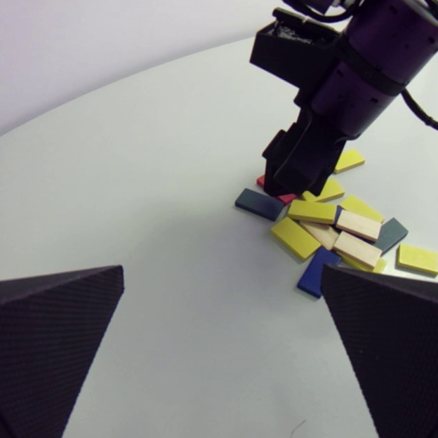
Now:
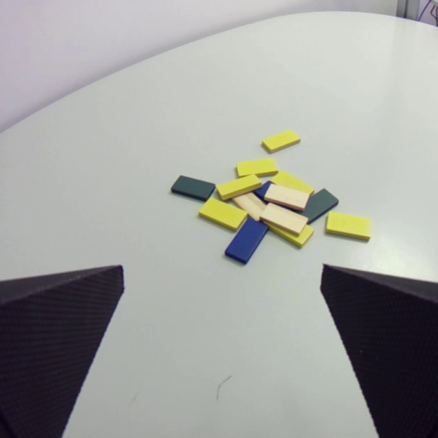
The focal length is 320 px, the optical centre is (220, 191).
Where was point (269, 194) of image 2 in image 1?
[341, 222]
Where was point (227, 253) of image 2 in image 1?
[299, 286]
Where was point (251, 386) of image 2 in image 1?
[326, 431]
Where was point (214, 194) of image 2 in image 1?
[284, 215]
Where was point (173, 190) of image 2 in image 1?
[237, 204]
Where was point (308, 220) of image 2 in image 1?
[381, 252]
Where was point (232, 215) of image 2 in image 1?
[304, 242]
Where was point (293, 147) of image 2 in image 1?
[358, 169]
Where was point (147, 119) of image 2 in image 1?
[195, 123]
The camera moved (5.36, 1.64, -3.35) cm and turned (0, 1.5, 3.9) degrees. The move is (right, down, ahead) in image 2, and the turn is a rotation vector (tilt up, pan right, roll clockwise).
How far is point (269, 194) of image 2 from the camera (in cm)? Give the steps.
In image 1: (341, 222)
Lens distortion: too large to triangulate
Depth ≈ 30.1 cm
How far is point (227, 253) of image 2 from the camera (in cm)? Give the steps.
In image 1: (299, 286)
Lens distortion: too large to triangulate
Depth ≈ 26.8 cm
